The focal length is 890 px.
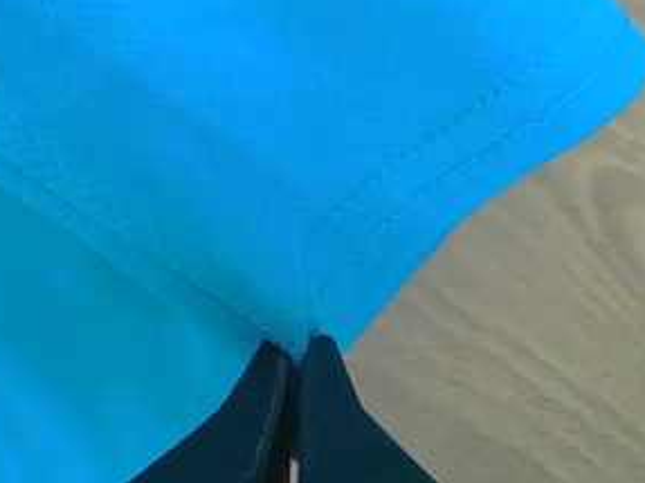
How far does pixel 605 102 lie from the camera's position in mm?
175

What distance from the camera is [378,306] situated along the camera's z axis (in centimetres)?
17.6

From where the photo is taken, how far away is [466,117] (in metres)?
0.17

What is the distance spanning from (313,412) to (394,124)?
7.1 centimetres

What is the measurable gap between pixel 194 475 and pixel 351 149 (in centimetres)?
8.7

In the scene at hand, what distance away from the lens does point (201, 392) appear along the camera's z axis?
0.17 m

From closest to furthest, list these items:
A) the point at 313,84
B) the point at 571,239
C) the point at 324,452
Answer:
the point at 324,452 < the point at 313,84 < the point at 571,239

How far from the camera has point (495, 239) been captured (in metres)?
0.18

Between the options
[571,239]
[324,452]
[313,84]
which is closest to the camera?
[324,452]

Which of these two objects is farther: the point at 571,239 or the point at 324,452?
the point at 571,239

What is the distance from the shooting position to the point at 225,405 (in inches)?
4.41

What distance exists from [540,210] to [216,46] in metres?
0.07

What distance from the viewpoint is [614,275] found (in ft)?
0.63

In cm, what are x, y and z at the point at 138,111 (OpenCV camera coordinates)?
(-3.2, -2.2, 15.3)

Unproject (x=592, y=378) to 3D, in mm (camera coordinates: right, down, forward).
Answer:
(61, 31, 200)

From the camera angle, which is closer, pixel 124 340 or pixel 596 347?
pixel 124 340

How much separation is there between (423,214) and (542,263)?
0.03m

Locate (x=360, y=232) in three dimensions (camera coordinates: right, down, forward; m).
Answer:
(0.007, -0.002, 0.166)

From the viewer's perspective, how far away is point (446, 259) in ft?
0.59

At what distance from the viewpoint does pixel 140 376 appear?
0.17 m

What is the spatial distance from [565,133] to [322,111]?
50 millimetres
